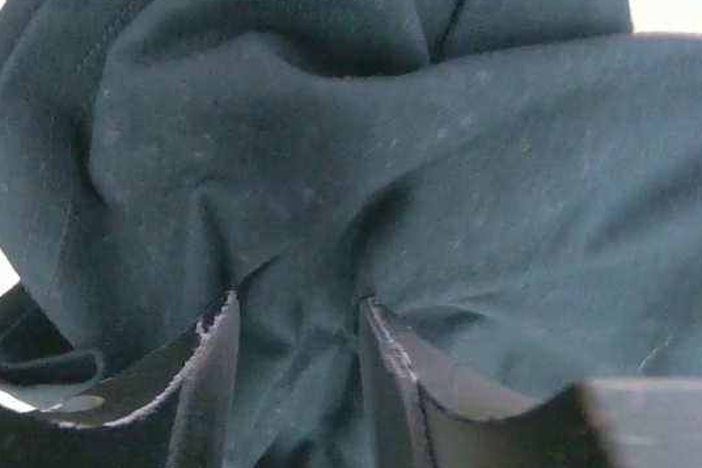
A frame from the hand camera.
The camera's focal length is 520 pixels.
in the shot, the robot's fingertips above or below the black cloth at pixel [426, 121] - below
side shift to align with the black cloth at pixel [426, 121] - 33 millimetres right
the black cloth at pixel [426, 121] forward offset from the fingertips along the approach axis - 26 millimetres
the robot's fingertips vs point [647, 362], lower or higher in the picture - higher
